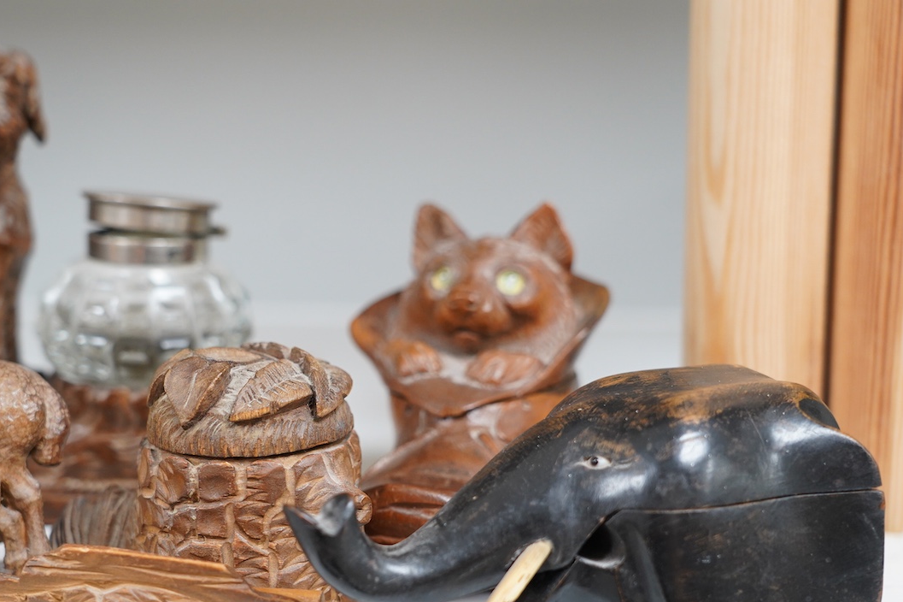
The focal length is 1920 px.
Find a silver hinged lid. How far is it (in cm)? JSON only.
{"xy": [151, 213], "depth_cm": 59.5}
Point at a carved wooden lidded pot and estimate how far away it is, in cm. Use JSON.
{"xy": [248, 462], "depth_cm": 46.4}
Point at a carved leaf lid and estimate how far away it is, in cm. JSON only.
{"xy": [248, 401], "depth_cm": 46.3}
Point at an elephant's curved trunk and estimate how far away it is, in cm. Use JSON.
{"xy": [402, 561], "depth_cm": 44.1}
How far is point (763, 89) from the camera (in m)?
0.548
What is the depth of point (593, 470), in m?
0.446
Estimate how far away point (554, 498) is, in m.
0.445
